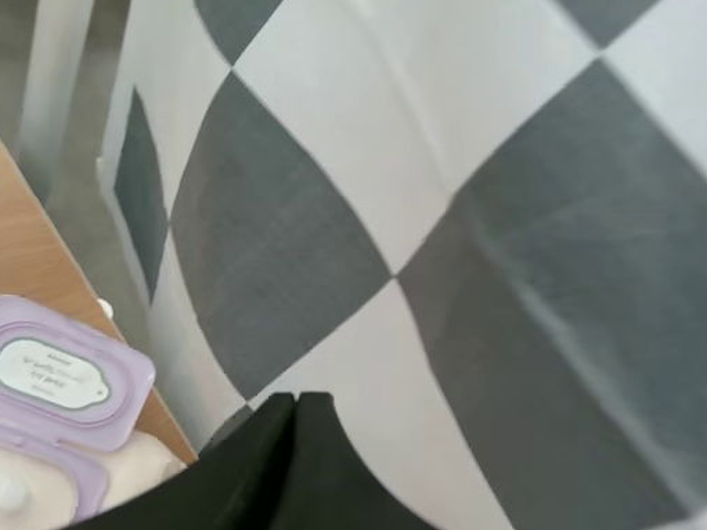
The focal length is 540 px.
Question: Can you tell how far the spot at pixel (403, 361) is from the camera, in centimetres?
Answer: Roughly 24.8cm

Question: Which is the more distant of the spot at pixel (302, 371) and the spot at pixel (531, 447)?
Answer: The spot at pixel (302, 371)

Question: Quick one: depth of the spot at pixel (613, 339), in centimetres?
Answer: Roughly 17.6cm

